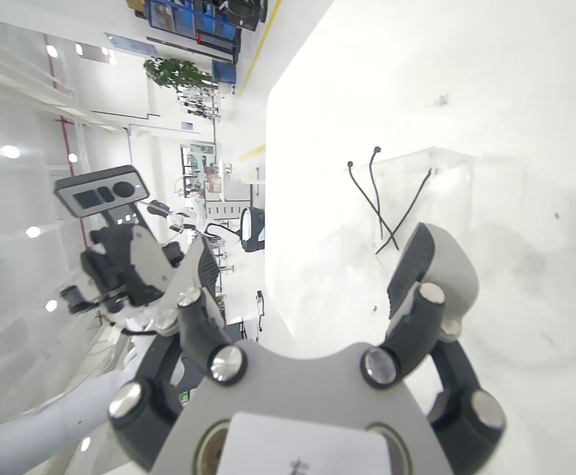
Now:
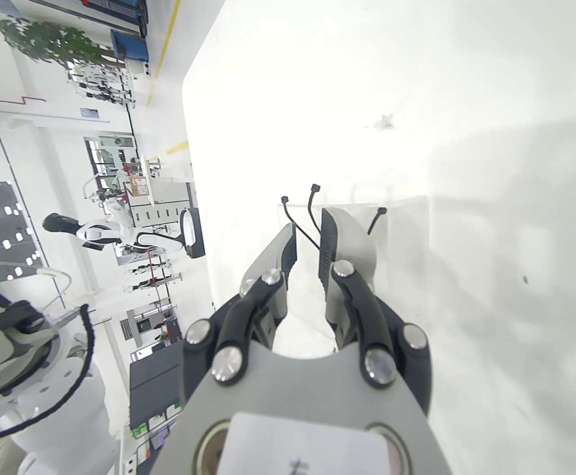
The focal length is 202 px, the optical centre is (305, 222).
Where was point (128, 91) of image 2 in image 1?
[216, 108]
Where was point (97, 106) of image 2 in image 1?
[193, 120]
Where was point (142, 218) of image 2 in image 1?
[213, 212]
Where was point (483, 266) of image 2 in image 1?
[521, 209]
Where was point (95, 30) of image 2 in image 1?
[201, 61]
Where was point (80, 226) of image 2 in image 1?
[170, 212]
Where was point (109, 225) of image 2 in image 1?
[189, 213]
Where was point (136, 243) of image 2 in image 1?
[205, 231]
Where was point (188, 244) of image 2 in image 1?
[244, 238]
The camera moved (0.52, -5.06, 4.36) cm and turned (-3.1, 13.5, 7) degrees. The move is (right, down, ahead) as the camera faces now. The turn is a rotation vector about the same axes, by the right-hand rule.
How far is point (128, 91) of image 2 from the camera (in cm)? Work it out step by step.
Same point in image 1: (216, 108)
Lens distortion: small
Corrected for the turn = (216, 108) rotated by (3.1, -13.5, -7) degrees = (129, 90)
Parallax in x = 129 - 128 = 1 px, too small to triangulate
Estimated depth ≈ 436.0 cm
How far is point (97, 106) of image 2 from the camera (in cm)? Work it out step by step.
Same point in image 1: (193, 120)
Lens distortion: small
Corrected for the turn = (193, 120) rotated by (3.1, -13.5, -7) degrees = (98, 105)
Parallax in x = 98 - 97 = 1 px, too small to triangulate
Estimated depth ≈ 451.6 cm
